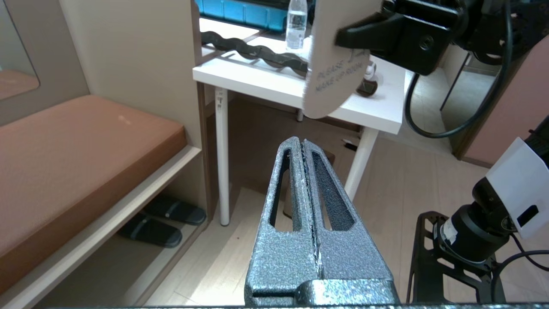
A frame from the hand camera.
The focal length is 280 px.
**Which has more distance from the camera: pixel (9, 276) or pixel (205, 84)? Answer in a sentence.**
Pixel (205, 84) is the farther one.

**Judging by depth only, is pixel (224, 33) nearer to the viewer than pixel (24, 71)?**
No.

**What's the depth of pixel (522, 37) in this frame? Answer in a sentence.**
It's roughly 0.229 m from the lens.

**I wonder if pixel (341, 59) is further away from the camera than pixel (172, 192).**
No.

**What's the as-the-crow-flies distance from pixel (9, 276) to pixel (522, 37)? Tell me briefly.**
Estimated: 0.832 m.

